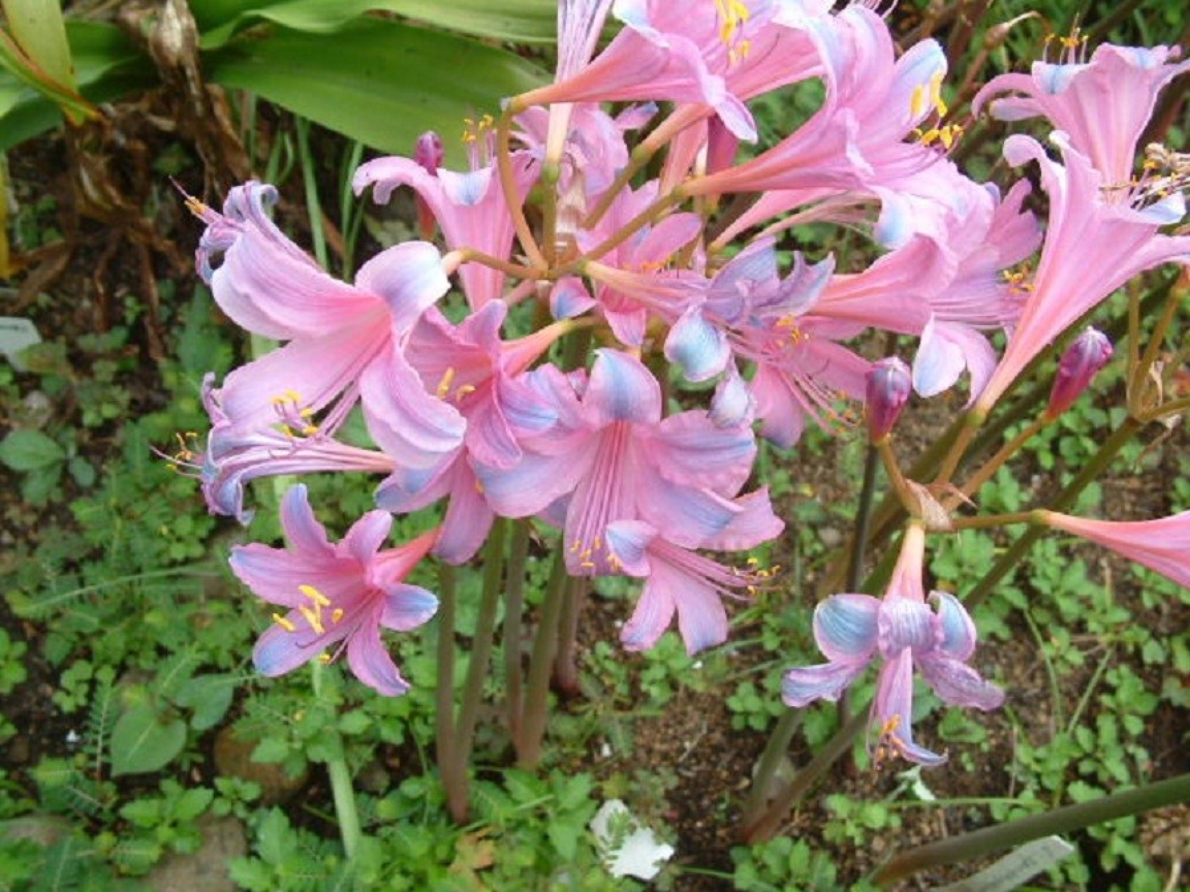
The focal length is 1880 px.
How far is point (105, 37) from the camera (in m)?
1.071
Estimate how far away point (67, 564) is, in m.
1.102
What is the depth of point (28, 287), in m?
1.169
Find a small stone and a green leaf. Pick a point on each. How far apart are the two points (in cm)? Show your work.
Small stone: at (255, 770), depth ≈ 101.8 cm
Green leaf: at (377, 80), depth ≈ 104.9 cm
Gap across the image ≈ 38.6 cm
Depth gap = 104.9 - 101.8 = 3.1 cm
Total distance = sqrt(gap across the image^2 + depth gap^2) = sqrt(38.6^2 + 3.1^2) = 38.7 cm
